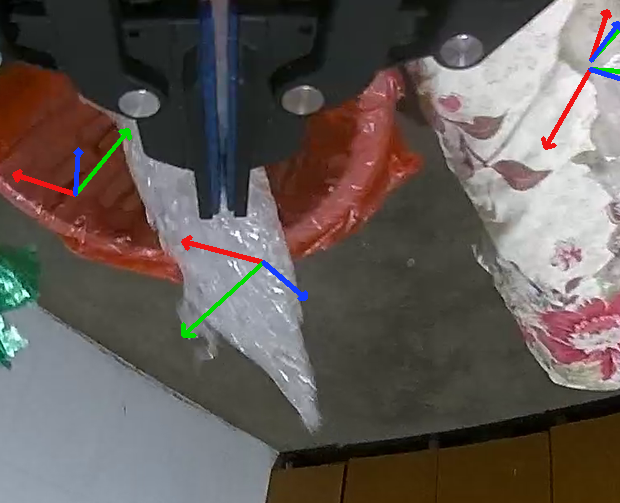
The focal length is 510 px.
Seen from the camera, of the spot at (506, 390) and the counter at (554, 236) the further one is the spot at (506, 390).
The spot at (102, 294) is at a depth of 132.8 cm.
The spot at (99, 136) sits 39.5 cm from the camera.
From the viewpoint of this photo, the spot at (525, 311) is 40.0 cm away.
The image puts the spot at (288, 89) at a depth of 8.0 cm.
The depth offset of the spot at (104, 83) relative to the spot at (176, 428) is -164.4 cm.
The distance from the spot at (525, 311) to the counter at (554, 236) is 11.6 cm.
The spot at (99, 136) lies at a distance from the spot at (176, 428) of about 154.4 cm.
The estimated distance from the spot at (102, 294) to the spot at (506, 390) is 125.6 cm.
